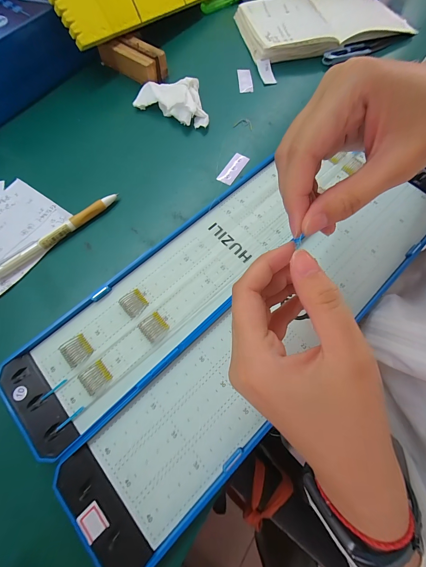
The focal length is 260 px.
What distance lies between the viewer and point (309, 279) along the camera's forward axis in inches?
5.09

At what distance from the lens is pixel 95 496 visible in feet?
0.617

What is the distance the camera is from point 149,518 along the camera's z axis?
18.9 cm

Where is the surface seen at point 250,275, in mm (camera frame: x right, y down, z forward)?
(20, -6, 141)

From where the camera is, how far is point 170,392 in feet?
0.703

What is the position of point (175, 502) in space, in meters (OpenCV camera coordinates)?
(-0.026, 0.150, 0.193)

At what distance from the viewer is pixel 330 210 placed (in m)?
0.135

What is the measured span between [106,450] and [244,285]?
16.6cm

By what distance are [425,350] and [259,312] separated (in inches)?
5.49

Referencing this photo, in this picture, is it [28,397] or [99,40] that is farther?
[99,40]

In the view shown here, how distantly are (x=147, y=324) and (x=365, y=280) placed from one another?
20.5cm

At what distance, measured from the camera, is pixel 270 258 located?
0.145 meters

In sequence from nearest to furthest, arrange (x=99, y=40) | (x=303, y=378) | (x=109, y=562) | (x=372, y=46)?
(x=303, y=378), (x=109, y=562), (x=99, y=40), (x=372, y=46)

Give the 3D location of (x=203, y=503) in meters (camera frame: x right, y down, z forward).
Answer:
(-0.007, 0.146, 0.188)

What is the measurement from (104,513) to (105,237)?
219 mm

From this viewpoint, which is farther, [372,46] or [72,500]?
[372,46]

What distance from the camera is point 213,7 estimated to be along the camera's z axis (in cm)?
38.2

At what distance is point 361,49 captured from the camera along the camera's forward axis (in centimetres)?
35.5

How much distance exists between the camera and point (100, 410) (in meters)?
0.206

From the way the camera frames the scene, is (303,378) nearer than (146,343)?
Yes

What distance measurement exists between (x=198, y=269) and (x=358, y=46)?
416 millimetres

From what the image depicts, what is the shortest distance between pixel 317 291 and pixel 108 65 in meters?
0.425

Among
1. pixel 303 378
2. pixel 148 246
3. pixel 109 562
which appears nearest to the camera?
pixel 303 378
